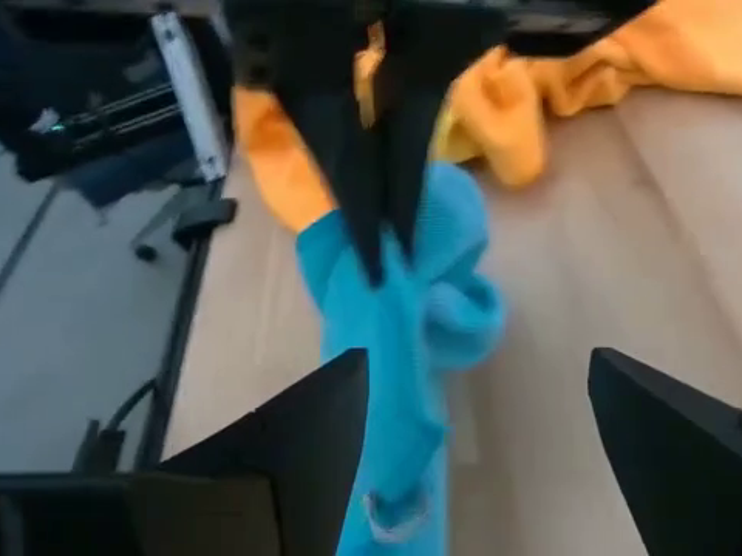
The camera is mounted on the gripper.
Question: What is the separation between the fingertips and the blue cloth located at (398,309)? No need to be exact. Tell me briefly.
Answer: 6 centimetres from the fingertips.

